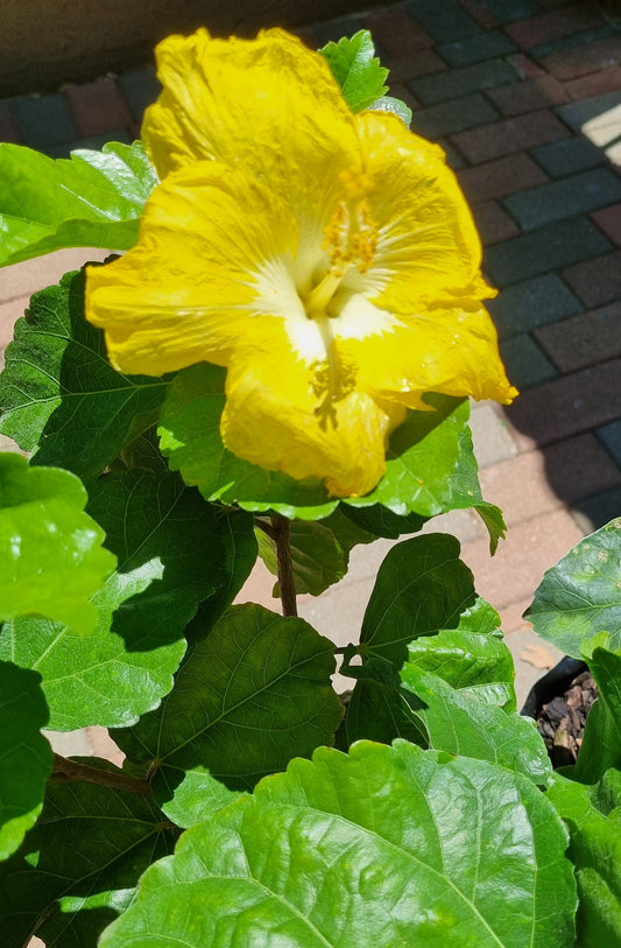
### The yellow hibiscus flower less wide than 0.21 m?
yes

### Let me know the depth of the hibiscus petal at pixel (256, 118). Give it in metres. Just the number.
0.519

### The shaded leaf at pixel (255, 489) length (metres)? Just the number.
0.111

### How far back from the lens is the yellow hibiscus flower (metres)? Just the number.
0.555

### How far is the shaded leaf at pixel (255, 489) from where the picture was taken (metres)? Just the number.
0.531

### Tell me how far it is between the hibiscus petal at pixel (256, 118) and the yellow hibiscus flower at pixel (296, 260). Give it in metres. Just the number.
0.058

